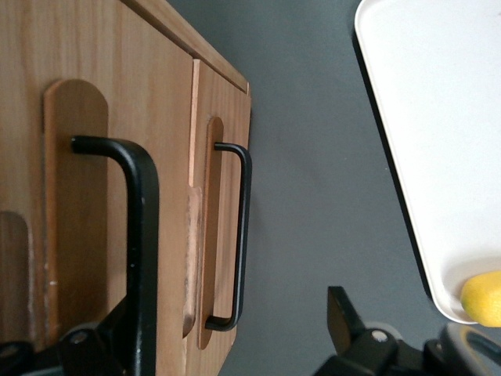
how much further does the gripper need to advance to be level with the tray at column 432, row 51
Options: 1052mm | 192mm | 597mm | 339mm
192mm
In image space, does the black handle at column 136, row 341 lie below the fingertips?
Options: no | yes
yes
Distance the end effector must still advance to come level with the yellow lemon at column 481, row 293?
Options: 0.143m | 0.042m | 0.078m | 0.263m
0.143m
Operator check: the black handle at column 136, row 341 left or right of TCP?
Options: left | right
left
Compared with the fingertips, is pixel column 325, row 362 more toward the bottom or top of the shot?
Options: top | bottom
bottom
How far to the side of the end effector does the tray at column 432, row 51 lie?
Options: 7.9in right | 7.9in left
7.9in right
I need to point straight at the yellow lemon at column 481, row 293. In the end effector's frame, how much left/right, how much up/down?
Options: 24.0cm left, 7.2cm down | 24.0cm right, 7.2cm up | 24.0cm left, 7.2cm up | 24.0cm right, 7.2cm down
24.0cm right, 7.2cm down
